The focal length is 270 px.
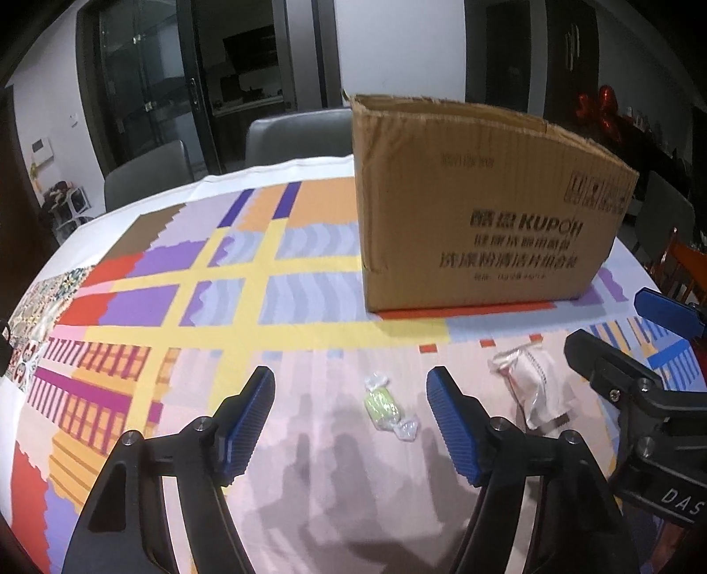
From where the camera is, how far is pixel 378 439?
0.15 metres

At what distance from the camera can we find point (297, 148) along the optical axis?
0.54 metres

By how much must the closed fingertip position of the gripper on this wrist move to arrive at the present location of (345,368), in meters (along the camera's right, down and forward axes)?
(-0.003, 0.014, 0.059)

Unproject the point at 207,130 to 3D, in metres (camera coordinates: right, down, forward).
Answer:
(-0.772, -0.925, 1.115)

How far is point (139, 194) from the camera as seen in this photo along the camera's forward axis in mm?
597

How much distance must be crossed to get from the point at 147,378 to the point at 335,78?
4.267 ft

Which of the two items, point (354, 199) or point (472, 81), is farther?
point (472, 81)

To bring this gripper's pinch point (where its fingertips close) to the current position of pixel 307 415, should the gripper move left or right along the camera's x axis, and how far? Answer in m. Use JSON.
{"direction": "left", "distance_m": 0.028}

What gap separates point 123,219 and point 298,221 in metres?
0.52

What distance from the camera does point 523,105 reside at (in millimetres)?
1696

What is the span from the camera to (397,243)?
16.7 cm

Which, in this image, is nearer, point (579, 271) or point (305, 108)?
point (579, 271)

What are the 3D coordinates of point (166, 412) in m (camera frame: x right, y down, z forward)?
(-0.144, 0.088, 0.165)

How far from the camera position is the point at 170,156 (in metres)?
0.58

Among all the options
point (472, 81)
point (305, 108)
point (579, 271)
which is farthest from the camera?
point (472, 81)

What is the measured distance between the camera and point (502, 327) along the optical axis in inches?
7.95

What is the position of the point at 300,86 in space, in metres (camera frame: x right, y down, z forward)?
(-0.260, -1.116, 1.078)

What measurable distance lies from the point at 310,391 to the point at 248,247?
20.2 centimetres

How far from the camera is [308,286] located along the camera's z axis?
9.83 inches

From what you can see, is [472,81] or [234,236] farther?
[472,81]

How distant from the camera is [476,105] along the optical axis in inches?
8.05

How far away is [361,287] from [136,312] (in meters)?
0.26

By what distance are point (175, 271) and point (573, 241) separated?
1.357ft

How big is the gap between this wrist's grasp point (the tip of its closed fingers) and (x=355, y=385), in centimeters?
5.5

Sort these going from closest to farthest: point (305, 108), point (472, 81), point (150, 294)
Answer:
point (150, 294) < point (305, 108) < point (472, 81)

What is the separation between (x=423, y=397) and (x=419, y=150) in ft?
0.49

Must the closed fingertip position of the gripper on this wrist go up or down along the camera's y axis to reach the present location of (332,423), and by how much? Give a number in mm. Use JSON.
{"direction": "down", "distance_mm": 44}
